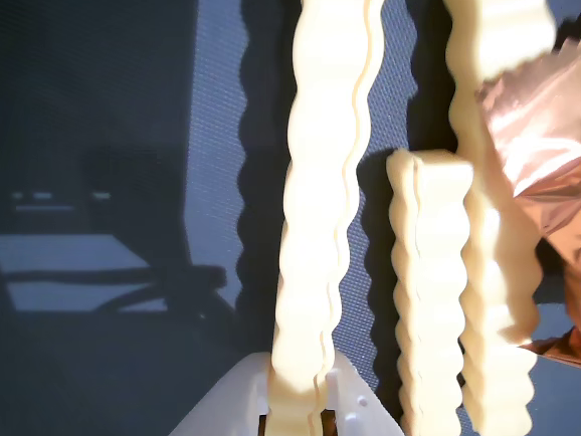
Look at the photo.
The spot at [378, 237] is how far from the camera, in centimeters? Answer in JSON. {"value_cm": 8.1}
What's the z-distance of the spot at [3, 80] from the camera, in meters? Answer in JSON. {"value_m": 0.070}
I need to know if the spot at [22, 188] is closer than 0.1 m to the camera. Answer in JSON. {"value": true}
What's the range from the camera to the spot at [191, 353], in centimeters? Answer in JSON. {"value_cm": 9.1}
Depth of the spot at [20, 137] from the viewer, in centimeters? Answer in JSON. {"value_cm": 7.4}
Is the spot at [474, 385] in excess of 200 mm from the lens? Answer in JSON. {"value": false}
